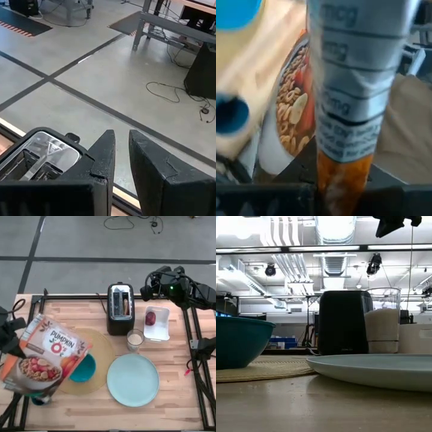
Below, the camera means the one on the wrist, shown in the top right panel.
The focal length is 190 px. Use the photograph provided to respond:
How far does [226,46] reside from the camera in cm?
39.5

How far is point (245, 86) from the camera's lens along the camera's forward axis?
455 mm

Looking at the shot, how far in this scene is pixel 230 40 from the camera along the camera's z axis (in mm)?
397

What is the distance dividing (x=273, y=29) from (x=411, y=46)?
1459 mm

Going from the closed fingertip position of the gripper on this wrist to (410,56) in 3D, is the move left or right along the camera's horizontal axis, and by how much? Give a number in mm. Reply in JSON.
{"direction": "right", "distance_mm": 662}

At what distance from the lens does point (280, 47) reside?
500 mm

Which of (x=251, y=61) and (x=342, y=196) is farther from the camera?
(x=251, y=61)

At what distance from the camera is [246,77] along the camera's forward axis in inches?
17.78

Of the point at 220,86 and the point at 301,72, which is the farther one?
the point at 220,86

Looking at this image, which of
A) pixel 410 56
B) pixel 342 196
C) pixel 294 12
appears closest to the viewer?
pixel 342 196

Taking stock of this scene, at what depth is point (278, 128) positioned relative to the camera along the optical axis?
0.411 feet

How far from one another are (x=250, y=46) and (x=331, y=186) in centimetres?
44.7

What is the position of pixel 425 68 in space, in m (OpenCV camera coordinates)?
(0.808, -0.314, 1.626)

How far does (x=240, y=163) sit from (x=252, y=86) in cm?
20.4

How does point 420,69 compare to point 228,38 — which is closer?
point 228,38

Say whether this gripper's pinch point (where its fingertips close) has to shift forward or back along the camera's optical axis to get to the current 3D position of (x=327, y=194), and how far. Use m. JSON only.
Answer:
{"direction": "back", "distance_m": 0.049}

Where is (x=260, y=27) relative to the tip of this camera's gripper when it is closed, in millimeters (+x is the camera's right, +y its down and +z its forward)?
(-149, -208, 334)

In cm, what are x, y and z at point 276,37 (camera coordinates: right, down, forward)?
(-12.1, -17.8, 48.2)

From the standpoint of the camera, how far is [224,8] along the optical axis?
13.77 inches

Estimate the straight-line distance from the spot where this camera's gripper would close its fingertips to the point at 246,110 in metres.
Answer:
0.292

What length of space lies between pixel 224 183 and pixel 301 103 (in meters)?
0.277

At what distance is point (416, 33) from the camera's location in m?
2.654

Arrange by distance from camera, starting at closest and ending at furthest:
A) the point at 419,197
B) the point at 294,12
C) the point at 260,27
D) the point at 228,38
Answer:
the point at 419,197 → the point at 228,38 → the point at 260,27 → the point at 294,12

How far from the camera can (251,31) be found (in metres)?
0.428

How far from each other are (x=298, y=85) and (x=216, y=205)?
0.096m

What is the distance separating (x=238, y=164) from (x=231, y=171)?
3.4 centimetres

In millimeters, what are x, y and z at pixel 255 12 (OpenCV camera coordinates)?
(-131, -182, 358)
